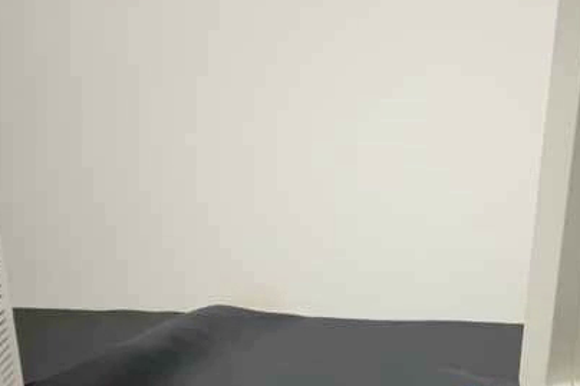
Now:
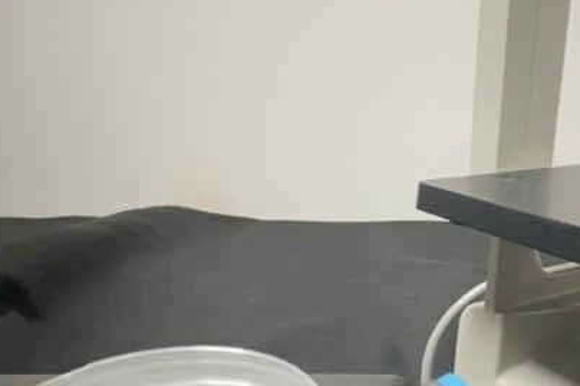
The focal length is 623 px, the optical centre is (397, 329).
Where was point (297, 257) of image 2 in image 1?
[341, 372]
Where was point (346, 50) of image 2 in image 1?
[395, 170]
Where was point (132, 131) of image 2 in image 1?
[191, 235]
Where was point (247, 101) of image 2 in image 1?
[300, 211]
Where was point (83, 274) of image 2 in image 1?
out of view
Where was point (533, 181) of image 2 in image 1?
out of view
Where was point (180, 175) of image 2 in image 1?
[231, 276]
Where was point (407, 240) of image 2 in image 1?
[446, 357]
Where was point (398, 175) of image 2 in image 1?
[439, 283]
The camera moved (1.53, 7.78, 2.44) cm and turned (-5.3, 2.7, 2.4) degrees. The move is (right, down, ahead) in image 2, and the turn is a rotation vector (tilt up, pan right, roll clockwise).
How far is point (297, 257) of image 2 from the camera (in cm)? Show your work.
Same point in image 1: (341, 372)
Lens distortion: small
Corrected for the turn = (341, 372) rotated by (5.3, -2.7, -2.4) degrees = (312, 317)
Disparity in y = 317 - 257 = 60 px
Pixels from centre = 317 - 329 = -12 px
Depth = (focal length * move down - pixels from centre * move ahead) / disparity = (623 * 7.78 - (-12) * 2.44) / 60 = (4846.94 - (-29.28)) / 60 = 4876.22 / 60 = 81.3 cm
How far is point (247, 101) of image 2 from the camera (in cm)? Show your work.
Same point in image 1: (300, 211)
Lens distortion: small
Corrected for the turn = (300, 211) rotated by (5.3, -2.7, -2.4) degrees = (261, 154)
Disparity in y = 154 - 101 = 53 px
Pixels from centre = 154 - 329 = -175 px
Depth = (focal length * move down - pixels from centre * move ahead) / disparity = (623 * 7.78 - (-175) * 2.44) / 53 = (4846.94 - (-427)) / 53 = 5273.94 / 53 = 99.5 cm
